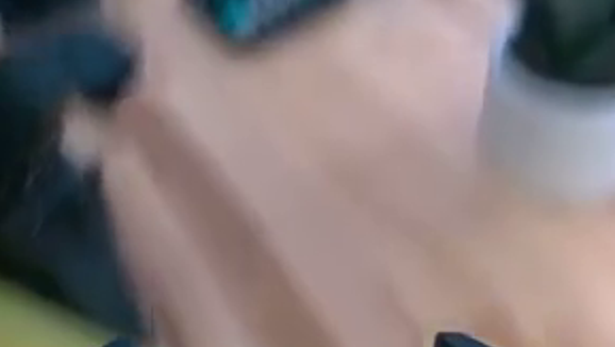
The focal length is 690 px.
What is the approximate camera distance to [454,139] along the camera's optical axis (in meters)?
0.467

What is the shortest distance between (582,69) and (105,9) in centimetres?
40.1

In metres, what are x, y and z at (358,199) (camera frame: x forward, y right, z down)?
(0.439, 0.031, 0.017)

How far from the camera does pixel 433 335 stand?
0.371 metres

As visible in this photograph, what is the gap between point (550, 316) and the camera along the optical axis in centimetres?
37.4

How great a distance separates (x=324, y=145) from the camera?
0.473m

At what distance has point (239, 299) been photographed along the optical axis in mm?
396

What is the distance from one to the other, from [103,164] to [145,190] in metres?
0.043

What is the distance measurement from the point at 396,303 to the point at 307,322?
0.166 feet

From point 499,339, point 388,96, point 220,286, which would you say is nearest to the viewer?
point 499,339

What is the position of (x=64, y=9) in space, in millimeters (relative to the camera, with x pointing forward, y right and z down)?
(618, -219, -147)

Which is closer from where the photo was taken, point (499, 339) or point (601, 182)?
point (499, 339)

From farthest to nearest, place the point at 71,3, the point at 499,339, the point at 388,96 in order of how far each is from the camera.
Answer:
the point at 71,3 → the point at 388,96 → the point at 499,339

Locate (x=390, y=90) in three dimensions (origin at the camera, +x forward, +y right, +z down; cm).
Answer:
(50.5, 5.7, -5.7)

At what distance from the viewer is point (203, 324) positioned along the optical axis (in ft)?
1.266

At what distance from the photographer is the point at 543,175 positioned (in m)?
0.418

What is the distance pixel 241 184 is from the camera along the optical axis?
45.7cm

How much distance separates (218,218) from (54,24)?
284mm

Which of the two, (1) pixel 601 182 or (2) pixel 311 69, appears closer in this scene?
(1) pixel 601 182

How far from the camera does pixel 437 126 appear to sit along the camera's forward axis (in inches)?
18.74

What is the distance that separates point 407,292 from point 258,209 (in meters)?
0.110

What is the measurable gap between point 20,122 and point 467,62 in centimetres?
36.8

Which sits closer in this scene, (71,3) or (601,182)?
(601,182)
